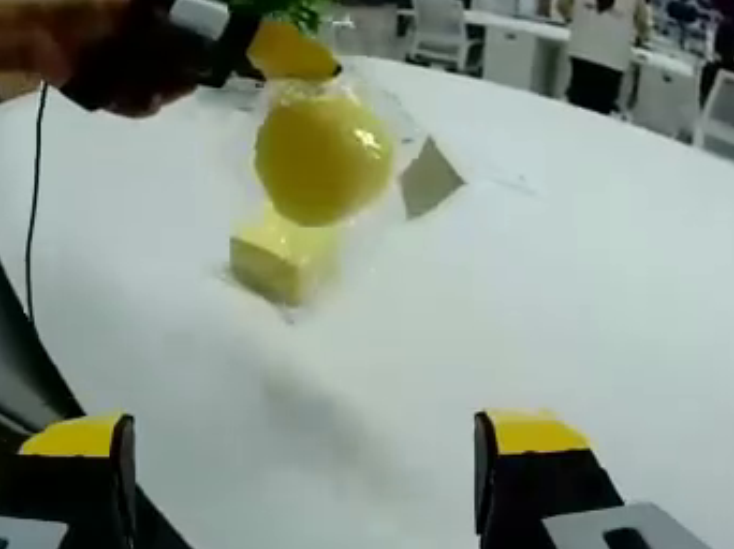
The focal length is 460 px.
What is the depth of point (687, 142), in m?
1.919
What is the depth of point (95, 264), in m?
0.441
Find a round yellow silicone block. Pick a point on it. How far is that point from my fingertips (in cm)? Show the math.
Where the fingertips would meet: pixel (340, 406), depth ≈ 12.8 cm
Round yellow silicone block: pixel (325, 151), depth ≈ 23.8 cm
Ahead = object depth - fingertip depth = 23.8 - 12.8 = 11.0 cm
Right of the fingertips ≈ 0.1 cm
Down from the fingertips ≈ -9.2 cm
Distance = √(ahead² + right² + down²) = √(11.0² + 0.1² + (-9.2)²) = 14.3 cm
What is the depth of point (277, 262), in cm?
38.4
